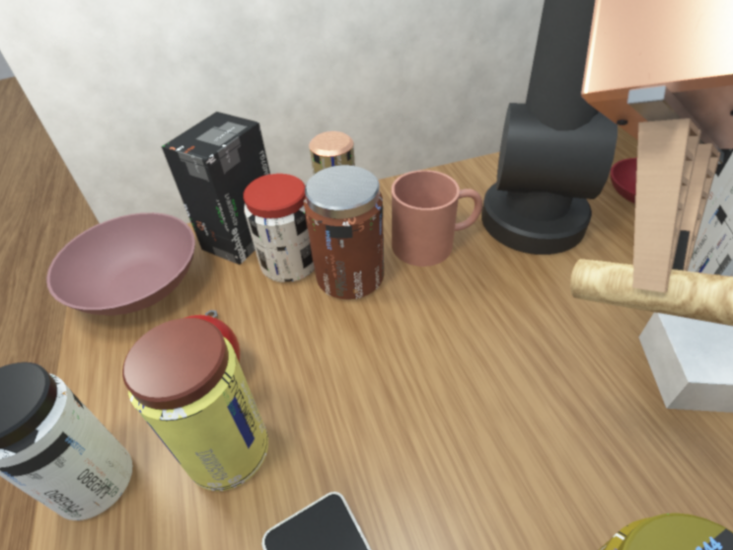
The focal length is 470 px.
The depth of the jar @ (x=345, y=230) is 473 millimetres.
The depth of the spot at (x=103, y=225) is 596 millimetres.
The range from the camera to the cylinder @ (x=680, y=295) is 209 millimetres.
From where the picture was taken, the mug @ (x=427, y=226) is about 543 millimetres away.
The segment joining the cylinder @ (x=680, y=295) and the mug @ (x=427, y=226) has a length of 347 millimetres.
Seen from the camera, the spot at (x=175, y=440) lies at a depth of 335 millimetres.
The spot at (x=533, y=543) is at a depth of 371 millimetres.
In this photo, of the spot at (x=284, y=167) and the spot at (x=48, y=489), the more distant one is the spot at (x=284, y=167).
